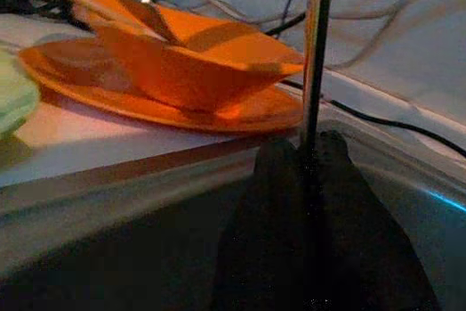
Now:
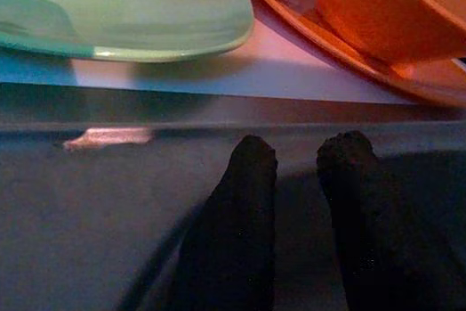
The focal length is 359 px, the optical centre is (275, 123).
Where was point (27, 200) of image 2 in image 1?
out of view
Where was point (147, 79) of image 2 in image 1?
out of view
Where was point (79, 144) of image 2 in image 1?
out of view
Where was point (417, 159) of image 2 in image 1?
[243, 183]
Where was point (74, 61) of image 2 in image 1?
out of view
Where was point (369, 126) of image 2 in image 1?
[181, 169]
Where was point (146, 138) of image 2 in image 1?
out of view
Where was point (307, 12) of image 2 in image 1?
[123, 89]
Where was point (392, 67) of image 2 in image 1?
[216, 112]
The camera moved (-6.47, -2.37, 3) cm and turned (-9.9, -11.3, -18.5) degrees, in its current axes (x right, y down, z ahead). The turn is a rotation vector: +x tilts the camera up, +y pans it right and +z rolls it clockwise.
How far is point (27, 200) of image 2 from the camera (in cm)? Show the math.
In image 1: out of view, so can't triangulate
Estimated depth ≈ 8.0 cm
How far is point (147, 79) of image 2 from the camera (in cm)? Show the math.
In image 1: out of view, so can't triangulate
Estimated depth ≈ 12.7 cm
